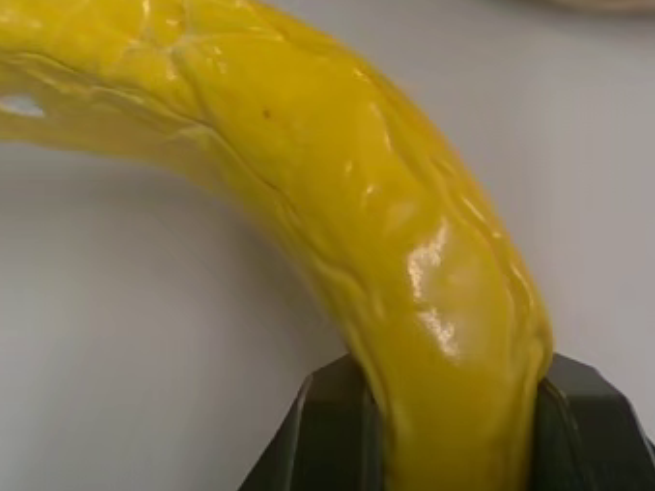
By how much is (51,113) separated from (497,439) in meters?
0.07

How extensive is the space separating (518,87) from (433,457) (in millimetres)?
74

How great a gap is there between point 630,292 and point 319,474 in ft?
0.21

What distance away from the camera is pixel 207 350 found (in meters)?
0.11

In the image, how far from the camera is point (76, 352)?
0.12m

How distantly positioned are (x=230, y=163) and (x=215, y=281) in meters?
0.03

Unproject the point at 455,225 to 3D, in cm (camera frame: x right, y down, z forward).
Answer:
(1.3, -0.2, 7.7)

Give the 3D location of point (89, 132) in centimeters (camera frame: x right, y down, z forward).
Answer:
(-3.1, -1.5, 10.4)

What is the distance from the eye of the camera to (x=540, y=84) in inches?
4.91

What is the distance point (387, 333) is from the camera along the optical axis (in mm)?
75

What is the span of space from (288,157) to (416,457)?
3.3 centimetres

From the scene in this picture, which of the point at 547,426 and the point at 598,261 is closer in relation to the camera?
the point at 547,426

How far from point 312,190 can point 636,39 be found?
73 millimetres

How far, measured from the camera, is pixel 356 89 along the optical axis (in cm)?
8.3

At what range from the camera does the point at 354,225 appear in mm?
77

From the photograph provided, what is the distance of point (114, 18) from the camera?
0.09 metres

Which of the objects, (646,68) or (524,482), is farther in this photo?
(646,68)

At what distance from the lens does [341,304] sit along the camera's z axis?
79 millimetres

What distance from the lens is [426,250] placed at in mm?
75

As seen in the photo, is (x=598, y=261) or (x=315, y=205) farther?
(x=598, y=261)

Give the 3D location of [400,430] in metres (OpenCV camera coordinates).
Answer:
(0.007, 0.018, 0.073)
